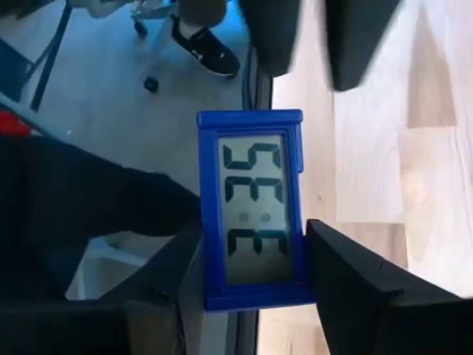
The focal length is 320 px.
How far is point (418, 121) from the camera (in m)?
0.23
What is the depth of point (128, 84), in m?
1.54
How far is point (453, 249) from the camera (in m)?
0.20
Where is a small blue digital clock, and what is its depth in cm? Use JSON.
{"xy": [249, 139], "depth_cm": 10.5}
